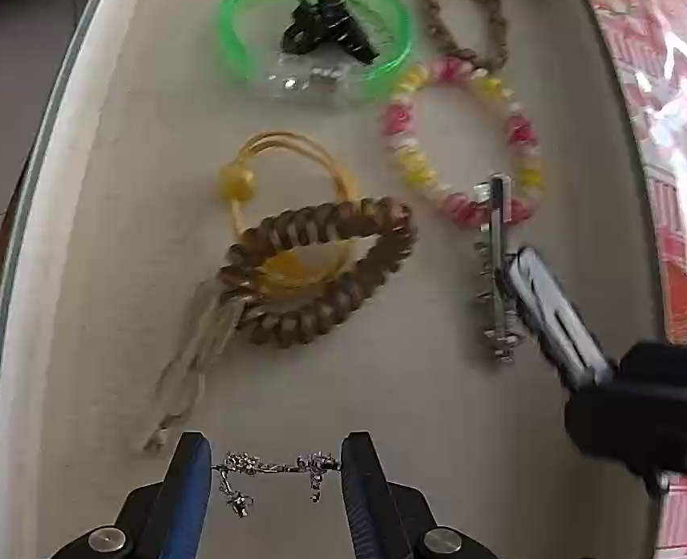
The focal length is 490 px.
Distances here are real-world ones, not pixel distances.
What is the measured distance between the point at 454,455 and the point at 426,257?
0.218 ft

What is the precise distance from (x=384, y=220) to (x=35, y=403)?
0.12 metres

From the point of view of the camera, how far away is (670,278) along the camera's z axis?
19.6 centimetres

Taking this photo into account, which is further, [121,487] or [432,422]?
[432,422]

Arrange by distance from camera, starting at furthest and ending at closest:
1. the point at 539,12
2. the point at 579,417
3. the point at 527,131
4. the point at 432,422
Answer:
the point at 539,12 → the point at 527,131 → the point at 432,422 → the point at 579,417

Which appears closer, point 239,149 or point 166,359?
point 166,359

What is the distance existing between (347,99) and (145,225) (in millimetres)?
86

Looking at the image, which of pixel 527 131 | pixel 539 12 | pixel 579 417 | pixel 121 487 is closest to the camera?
pixel 579 417

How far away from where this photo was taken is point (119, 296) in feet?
0.48

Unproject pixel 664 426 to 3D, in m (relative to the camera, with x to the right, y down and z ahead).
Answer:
(0.069, 0.029, 0.086)

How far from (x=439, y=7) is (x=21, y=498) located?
0.820 feet

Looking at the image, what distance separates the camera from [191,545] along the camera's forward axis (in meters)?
0.08

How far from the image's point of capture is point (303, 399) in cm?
14.8

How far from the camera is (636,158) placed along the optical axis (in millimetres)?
166

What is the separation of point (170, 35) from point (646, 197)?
0.648ft

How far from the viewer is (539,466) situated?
6.17 inches

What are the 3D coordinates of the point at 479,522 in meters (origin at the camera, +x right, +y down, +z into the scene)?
(0.048, 0.080, 0.148)

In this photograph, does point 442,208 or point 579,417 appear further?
point 442,208

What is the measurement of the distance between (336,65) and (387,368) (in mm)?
116

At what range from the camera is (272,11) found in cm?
18.7

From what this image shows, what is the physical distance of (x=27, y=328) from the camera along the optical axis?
0.12 m

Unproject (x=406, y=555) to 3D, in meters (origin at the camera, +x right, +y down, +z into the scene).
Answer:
(0.012, 0.046, 0.075)

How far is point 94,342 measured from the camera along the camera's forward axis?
0.467 ft
